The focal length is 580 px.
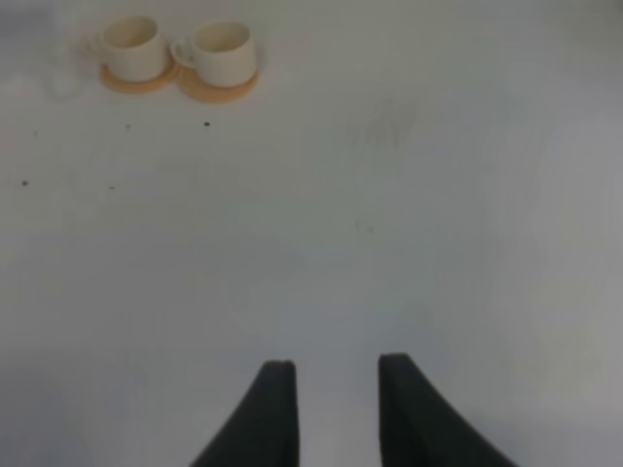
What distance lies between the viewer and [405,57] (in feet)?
1.828

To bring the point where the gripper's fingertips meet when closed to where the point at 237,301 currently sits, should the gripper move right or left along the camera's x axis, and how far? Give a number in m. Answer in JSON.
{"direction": "left", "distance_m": 0.053}

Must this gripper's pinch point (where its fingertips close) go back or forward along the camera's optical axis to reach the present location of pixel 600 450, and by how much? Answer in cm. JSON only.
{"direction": "back", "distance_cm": 2.1}

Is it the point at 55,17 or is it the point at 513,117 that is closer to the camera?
the point at 513,117

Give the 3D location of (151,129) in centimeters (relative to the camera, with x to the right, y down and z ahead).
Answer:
(-13.5, -9.2, 50.2)

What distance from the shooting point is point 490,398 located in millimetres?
349

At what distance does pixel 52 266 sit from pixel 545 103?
0.419 metres

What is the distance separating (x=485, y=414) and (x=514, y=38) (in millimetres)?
386

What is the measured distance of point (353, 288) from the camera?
399 mm

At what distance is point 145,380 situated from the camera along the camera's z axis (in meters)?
0.362

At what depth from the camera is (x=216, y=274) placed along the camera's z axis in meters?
0.409

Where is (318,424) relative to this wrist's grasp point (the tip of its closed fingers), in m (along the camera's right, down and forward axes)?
(0.001, 0.078, 0.222)

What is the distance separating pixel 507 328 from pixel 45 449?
0.336m

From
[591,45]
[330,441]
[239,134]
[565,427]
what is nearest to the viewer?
[565,427]

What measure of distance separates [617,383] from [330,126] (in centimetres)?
42.0

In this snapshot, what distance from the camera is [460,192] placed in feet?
1.478

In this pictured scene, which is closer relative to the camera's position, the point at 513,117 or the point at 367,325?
the point at 367,325

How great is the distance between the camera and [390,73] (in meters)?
0.543

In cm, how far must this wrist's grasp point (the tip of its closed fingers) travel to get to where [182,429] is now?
25.0

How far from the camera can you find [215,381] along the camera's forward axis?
0.360 meters

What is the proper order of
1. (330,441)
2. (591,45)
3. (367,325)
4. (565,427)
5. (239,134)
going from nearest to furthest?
(565,427)
(330,441)
(367,325)
(239,134)
(591,45)

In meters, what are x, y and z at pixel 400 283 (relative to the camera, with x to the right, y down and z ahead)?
(0.062, 0.032, 0.401)

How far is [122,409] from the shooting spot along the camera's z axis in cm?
11.4

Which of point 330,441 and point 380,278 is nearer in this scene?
point 330,441

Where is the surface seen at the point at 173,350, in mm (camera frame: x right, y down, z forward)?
(-86, 72, 374)

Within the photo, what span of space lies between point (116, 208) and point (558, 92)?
1.270 ft

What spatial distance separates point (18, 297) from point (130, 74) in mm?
226
